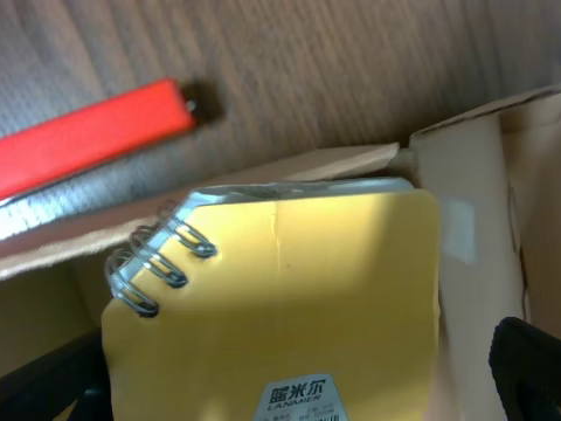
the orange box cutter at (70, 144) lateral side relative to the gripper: left
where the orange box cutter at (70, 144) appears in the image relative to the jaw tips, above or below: above
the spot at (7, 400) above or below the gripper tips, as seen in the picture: below
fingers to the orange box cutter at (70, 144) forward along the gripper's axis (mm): 66
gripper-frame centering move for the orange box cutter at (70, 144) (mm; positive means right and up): (-91, 34)
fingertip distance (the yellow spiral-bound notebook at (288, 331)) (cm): 2
